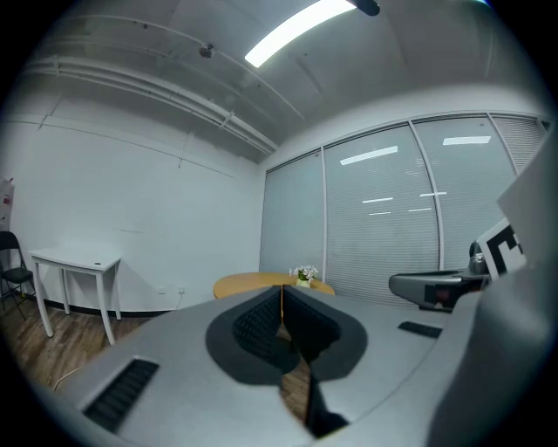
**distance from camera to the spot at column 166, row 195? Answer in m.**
Around 1.31 metres.

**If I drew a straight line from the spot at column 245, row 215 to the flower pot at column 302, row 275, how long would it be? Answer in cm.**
Best guess: 149 centimetres.

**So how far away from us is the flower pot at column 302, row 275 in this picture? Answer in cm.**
100 centimetres, roughly.

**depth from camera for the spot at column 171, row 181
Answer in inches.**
53 inches from the camera.

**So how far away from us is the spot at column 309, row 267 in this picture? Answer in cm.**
Depth: 102 centimetres.

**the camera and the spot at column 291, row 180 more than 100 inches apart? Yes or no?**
No

